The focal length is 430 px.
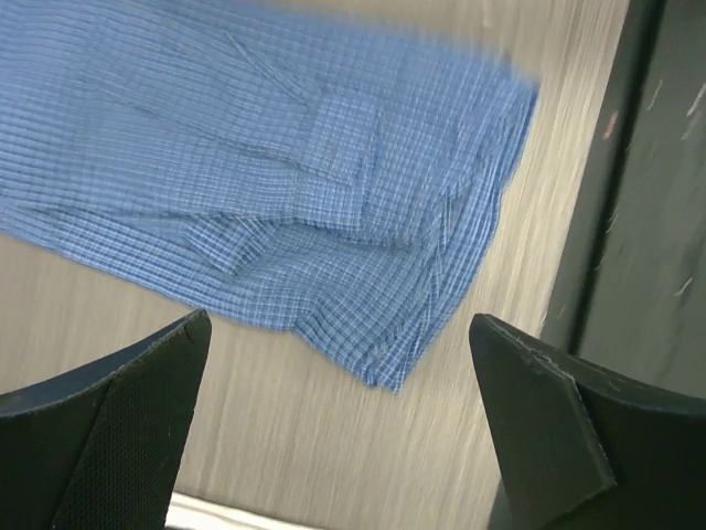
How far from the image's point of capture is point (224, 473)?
1.183ft

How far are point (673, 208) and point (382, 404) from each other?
10.27 inches

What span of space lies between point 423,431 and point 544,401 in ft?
0.86

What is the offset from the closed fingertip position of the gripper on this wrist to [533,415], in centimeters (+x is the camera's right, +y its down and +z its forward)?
(4.6, 1.7, -4.7)

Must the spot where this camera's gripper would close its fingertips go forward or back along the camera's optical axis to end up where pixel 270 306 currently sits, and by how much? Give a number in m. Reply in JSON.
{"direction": "forward", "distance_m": 0.177}

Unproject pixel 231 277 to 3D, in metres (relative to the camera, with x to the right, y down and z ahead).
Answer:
(-0.095, 0.008, 0.336)

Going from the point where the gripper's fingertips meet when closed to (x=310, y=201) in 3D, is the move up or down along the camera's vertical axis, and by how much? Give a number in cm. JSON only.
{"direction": "up", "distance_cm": 6.8}

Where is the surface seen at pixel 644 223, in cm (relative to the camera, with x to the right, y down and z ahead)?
(21.3, -3.2, 31.4)

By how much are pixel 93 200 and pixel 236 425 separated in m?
0.22

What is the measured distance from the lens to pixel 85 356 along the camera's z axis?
0.38 metres

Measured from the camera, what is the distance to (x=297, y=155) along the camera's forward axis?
0.33 metres

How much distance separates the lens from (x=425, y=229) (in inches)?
13.22

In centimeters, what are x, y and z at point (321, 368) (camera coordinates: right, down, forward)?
(-2.6, 8.1, 34.9)

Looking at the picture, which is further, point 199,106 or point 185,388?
point 199,106

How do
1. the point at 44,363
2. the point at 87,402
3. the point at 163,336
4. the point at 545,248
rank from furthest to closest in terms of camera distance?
1. the point at 44,363
2. the point at 545,248
3. the point at 163,336
4. the point at 87,402

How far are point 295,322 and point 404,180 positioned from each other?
13.8 cm

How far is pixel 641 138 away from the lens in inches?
12.38

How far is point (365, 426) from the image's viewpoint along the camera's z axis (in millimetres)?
345

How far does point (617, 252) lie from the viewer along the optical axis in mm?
317

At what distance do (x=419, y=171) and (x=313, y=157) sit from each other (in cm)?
8.2

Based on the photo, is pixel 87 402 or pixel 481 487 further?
pixel 481 487

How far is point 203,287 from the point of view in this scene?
1.112 feet

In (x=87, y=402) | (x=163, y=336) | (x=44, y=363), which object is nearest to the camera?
(x=87, y=402)

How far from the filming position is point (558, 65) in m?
0.32

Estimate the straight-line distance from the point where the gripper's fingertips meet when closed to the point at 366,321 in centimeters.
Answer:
19.5

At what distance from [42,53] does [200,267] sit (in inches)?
9.52

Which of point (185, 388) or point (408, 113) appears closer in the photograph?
point (185, 388)
